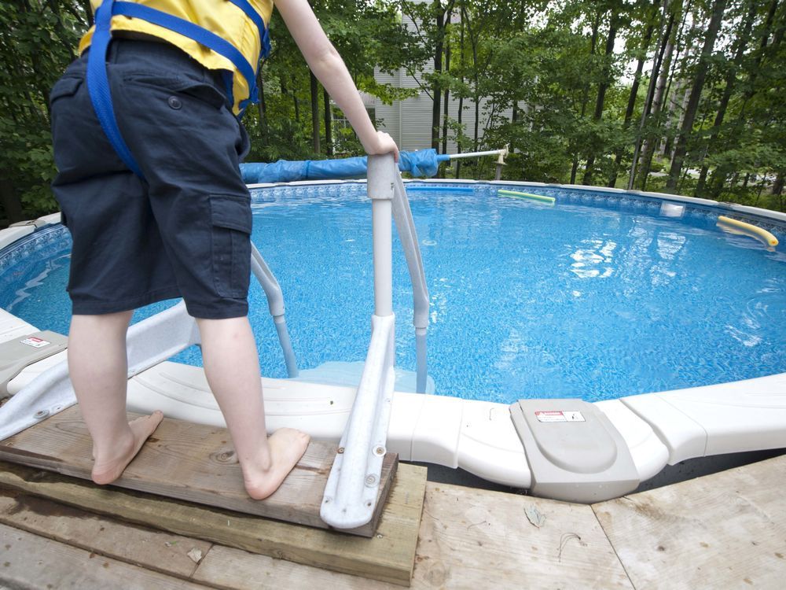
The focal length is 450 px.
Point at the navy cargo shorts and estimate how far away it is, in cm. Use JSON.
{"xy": [170, 197], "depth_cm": 74.2}
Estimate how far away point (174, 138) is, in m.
0.72
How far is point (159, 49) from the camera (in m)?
0.74
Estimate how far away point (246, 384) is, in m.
0.78
